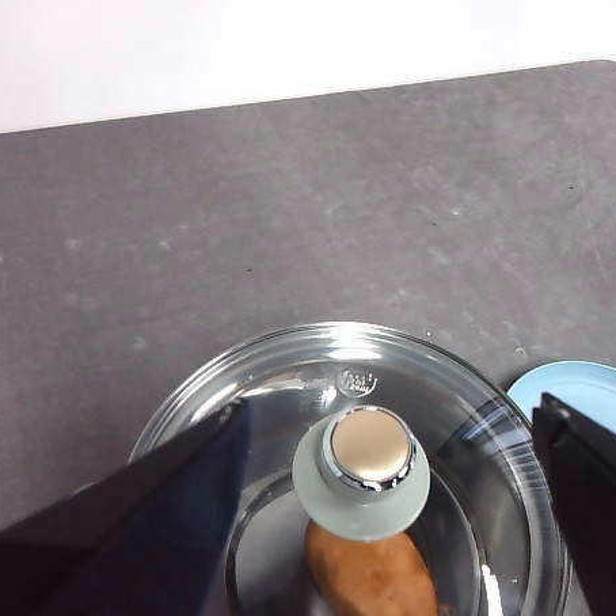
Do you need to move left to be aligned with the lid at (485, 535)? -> No.
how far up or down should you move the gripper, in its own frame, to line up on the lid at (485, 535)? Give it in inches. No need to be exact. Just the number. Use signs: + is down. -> 8
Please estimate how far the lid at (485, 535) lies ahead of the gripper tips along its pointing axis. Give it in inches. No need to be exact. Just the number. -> 8
